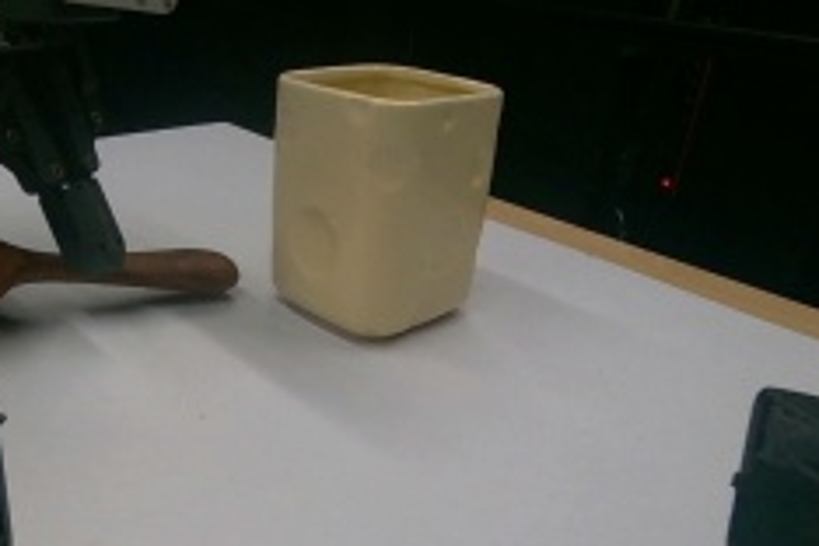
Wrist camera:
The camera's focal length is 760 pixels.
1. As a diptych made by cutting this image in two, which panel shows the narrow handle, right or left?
Left.
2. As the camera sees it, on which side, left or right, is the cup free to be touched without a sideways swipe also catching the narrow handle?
Right.
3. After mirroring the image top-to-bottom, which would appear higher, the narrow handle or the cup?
The narrow handle.
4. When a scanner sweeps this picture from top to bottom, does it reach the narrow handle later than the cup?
Yes.
